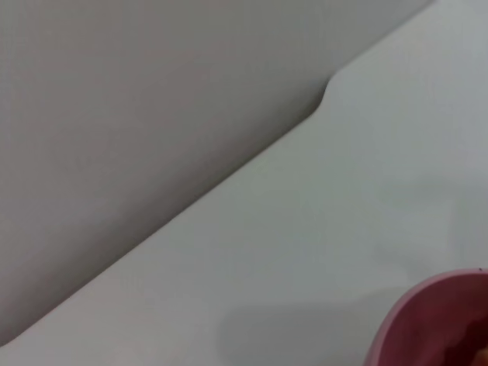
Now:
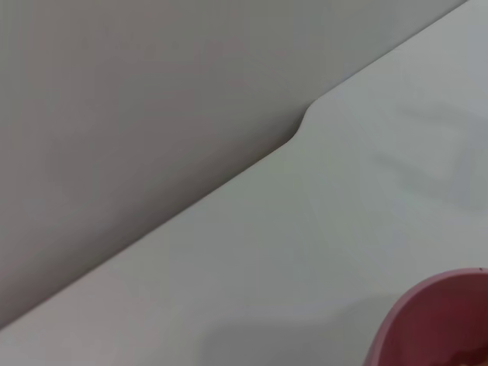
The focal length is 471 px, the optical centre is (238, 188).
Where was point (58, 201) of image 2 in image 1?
[84, 187]
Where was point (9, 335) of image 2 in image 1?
[44, 325]
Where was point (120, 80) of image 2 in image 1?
[141, 58]
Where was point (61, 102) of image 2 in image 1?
[83, 84]
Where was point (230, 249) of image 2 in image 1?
[261, 227]
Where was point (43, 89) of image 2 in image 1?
[64, 71]
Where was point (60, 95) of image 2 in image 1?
[81, 77]
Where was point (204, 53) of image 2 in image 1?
[224, 25]
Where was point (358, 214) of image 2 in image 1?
[391, 184]
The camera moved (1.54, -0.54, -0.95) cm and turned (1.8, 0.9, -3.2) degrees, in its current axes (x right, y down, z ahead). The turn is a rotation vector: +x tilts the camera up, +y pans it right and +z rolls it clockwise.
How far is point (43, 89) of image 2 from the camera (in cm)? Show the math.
In image 1: (64, 71)
Lens distortion: small
With the camera's turn undone = (64, 71) rotated by (-1.8, -0.9, 3.2) degrees = (63, 76)
Shift in x = 63 - 43 = 20 px
Pixels from centre = 63 - 238 = -175 px
Depth = (focal length * move right - pixels from centre * move ahead) / shift = (471 * 1.54 - (-175) * (-0.95)) / 20 = (725.34 - 166.25) / 20 = 559.09 / 20 = 28.0 cm
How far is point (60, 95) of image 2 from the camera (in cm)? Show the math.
In image 1: (81, 77)
Lens distortion: small
With the camera's turn undone = (81, 77) rotated by (-1.8, -0.9, 3.2) degrees = (80, 83)
Shift in x = 80 - 60 = 20 px
Pixels from centre = 80 - 238 = -158 px
Depth = (focal length * move right - pixels from centre * move ahead) / shift = (471 * 1.54 - (-158) * (-0.95)) / 20 = (725.34 - 150.1) / 20 = 575.24 / 20 = 28.8 cm
